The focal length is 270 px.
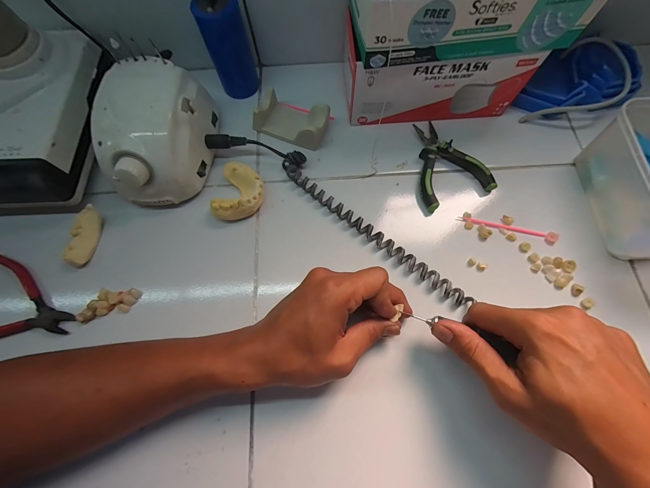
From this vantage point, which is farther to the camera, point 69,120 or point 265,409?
point 69,120

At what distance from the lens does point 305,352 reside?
20.8cm

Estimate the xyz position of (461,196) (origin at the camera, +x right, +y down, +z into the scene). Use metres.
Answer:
(0.161, -0.055, 0.322)

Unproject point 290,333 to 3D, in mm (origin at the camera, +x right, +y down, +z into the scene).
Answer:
(-27, 70, 215)

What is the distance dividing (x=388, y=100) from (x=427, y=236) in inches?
6.38

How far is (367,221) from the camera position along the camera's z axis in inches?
12.04

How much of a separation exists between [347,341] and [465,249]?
172 mm

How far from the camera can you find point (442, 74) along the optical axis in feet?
0.954

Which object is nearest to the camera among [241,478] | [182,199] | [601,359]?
[601,359]

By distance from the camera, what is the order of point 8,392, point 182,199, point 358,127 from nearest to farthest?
point 8,392 < point 182,199 < point 358,127

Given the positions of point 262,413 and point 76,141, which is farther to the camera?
point 76,141

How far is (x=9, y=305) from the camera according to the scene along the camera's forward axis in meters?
0.307

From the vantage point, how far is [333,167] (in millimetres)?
340

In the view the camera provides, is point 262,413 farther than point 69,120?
No

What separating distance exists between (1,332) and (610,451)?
488 mm

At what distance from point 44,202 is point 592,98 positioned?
635mm

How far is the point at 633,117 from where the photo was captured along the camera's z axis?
326mm

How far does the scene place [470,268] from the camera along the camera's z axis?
0.969 ft

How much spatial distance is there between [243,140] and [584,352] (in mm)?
354

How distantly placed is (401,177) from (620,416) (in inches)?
10.41

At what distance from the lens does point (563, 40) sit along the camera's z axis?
26.7 centimetres

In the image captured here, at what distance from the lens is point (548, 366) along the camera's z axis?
0.592 ft

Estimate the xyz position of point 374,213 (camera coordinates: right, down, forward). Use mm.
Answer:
(57, -35, 313)
